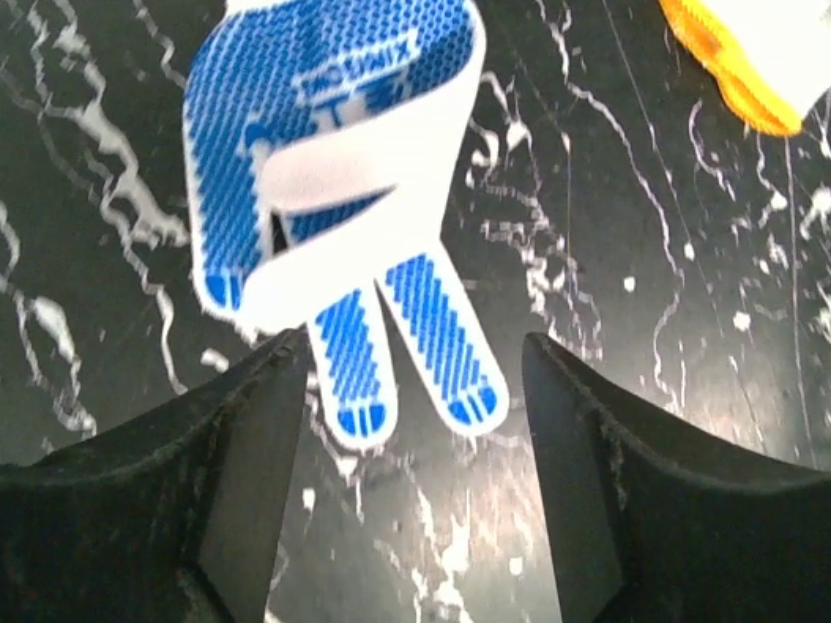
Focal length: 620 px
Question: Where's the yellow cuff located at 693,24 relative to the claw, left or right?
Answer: right

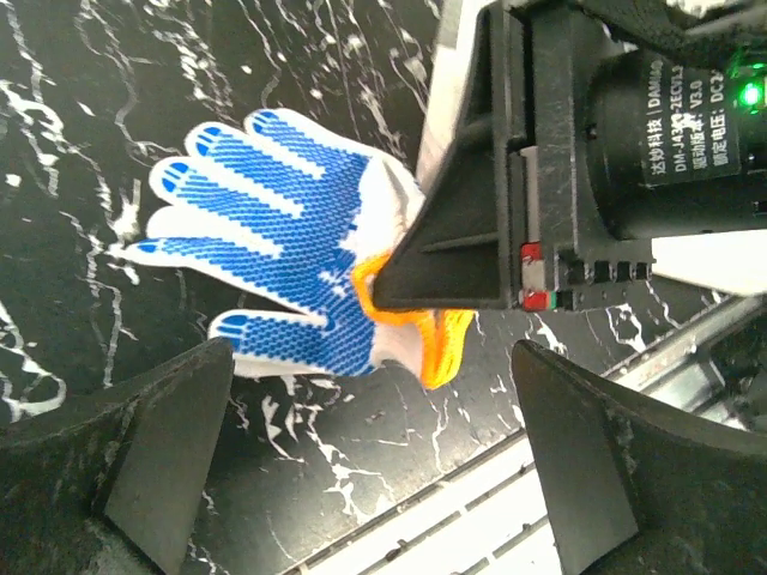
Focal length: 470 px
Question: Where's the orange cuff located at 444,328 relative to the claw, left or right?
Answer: right

